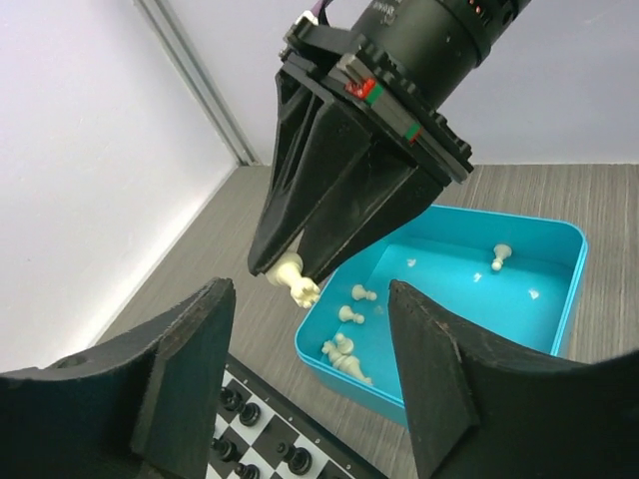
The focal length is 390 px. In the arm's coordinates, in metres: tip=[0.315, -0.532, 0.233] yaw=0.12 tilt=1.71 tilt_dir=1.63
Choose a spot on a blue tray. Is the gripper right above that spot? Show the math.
Blue tray: pixel (440, 253)
Spot straight below the gripper: (425, 467)
Offset right in the picture ≈ 0.058 m
Offset up in the picture ≈ 0.188 m
Picture right, in the arm's axes = (cos(yaw), sin(yaw)) = (cos(0.12), sin(0.12)) = (0.993, 0.120)
Picture up, in the arm's axes = (-sin(yaw), cos(yaw)) = (-0.120, 0.993)
Move = offset right × picture right + offset up × picture up = 0.058 × (0.993, 0.120) + 0.188 × (-0.120, 0.993) = (0.035, 0.194) m
New position = tip + move = (0.315, -0.532) + (0.035, 0.194) = (0.350, -0.338) m
Distance to move = √(0.035² + 0.194²) = 0.197 m
Lined up (within 0.02 m)? 0.197 ≥ 0.02, so no
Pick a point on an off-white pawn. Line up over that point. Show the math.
Off-white pawn: pixel (502, 249)
Spot straight below the gripper: (425, 467)
Offset right in the picture ≈ 0.110 m
Offset up in the picture ≈ 0.162 m
Picture right, in the arm's axes = (cos(yaw), sin(yaw)) = (cos(0.12), sin(0.12)) = (0.993, 0.120)
Picture up, in the arm's axes = (-sin(yaw), cos(yaw)) = (-0.120, 0.993)
Move = offset right × picture right + offset up × picture up = 0.110 × (0.993, 0.120) + 0.162 × (-0.120, 0.993) = (0.090, 0.174) m
New position = tip + move = (0.315, -0.532) + (0.090, 0.174) = (0.405, -0.358) m
Distance to move = √(0.090² + 0.174²) = 0.196 m
Lined up before the move (within 0.02 m)? 0.196 ≥ 0.02, so no
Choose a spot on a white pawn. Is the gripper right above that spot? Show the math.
White pawn: pixel (346, 314)
Spot straight below the gripper: (425, 467)
Offset right in the picture ≈ -0.043 m
Offset up in the picture ≈ 0.135 m
Picture right, in the arm's axes = (cos(yaw), sin(yaw)) = (cos(0.12), sin(0.12)) = (0.993, 0.120)
Picture up, in the arm's axes = (-sin(yaw), cos(yaw)) = (-0.120, 0.993)
Move = offset right × picture right + offset up × picture up = -0.043 × (0.993, 0.120) + 0.135 × (-0.120, 0.993) = (-0.059, 0.129) m
New position = tip + move = (0.315, -0.532) + (-0.059, 0.129) = (0.256, -0.403) m
Distance to move = √((-0.059)² + 0.129²) = 0.142 m
Lined up (within 0.02 m)? 0.142 ≥ 0.02, so no
